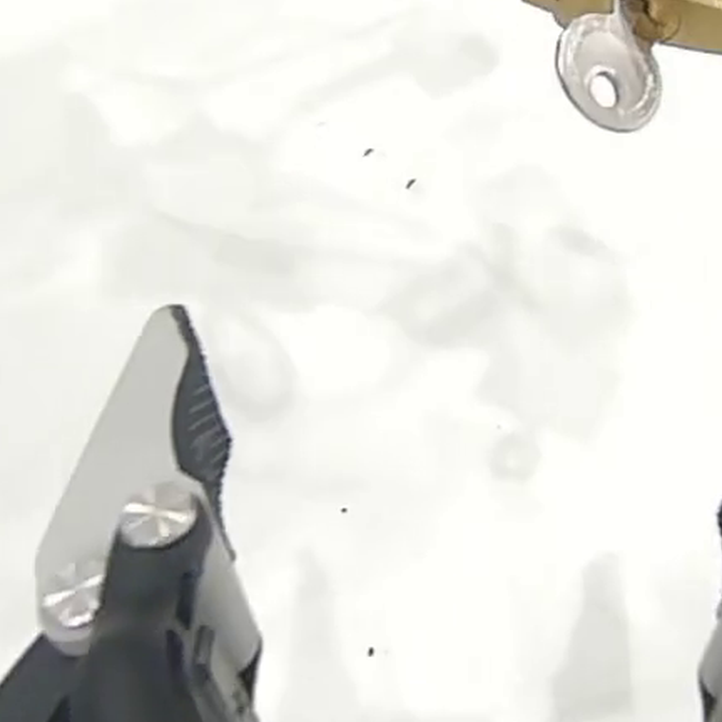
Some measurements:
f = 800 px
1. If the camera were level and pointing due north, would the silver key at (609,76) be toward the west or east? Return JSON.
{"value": "east"}
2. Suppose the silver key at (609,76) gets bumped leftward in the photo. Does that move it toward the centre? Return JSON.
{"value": "yes"}
